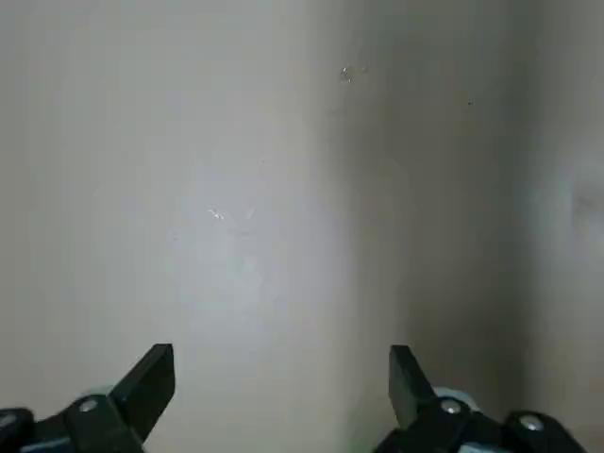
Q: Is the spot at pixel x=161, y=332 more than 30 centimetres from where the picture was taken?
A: yes
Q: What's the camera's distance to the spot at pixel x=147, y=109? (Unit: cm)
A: 51 centimetres
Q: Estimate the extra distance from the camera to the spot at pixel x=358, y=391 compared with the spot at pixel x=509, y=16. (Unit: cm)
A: 12 centimetres
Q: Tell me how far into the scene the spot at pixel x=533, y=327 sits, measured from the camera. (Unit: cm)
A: 58 centimetres
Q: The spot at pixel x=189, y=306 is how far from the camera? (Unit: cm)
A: 57 centimetres
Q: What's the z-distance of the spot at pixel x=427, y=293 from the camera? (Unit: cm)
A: 57 centimetres
